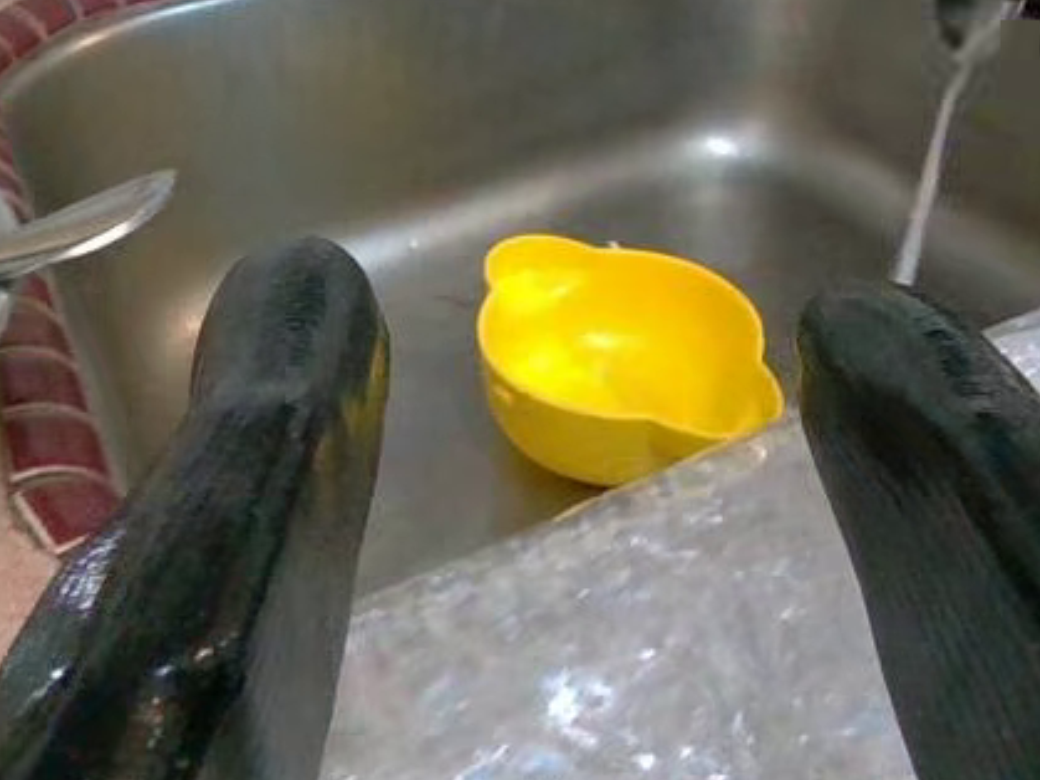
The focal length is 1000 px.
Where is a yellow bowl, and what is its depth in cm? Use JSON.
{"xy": [619, 353], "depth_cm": 40.7}
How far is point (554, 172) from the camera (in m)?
0.514
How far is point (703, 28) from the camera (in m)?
0.516
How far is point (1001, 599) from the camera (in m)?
0.065
